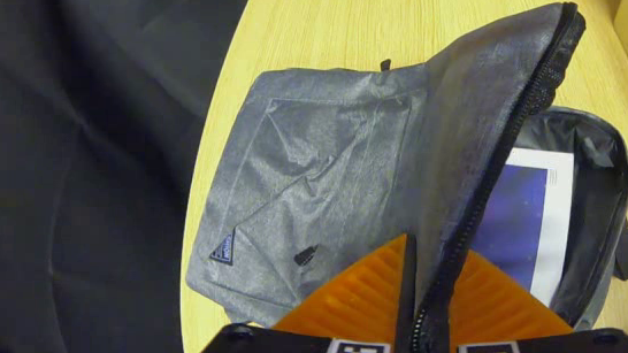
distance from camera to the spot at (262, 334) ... 0.086 m.
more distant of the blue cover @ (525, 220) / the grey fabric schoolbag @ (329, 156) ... The grey fabric schoolbag.
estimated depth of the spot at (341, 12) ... 0.464 m.
